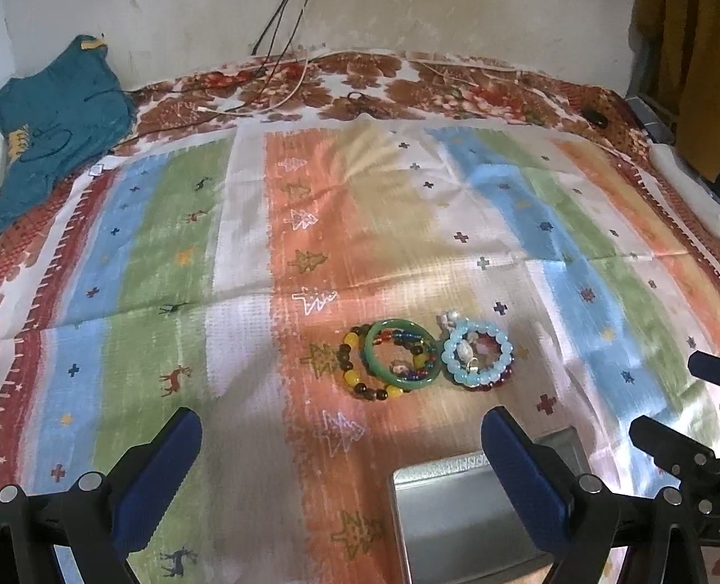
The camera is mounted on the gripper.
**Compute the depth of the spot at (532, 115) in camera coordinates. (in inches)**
~29.7 inches.

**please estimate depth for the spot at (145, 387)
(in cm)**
~26.2 centimeters.

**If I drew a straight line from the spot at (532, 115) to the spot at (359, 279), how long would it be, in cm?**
~76.9 centimeters.

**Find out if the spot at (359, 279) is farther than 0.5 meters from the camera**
No.

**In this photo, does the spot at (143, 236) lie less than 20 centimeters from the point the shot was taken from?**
No.

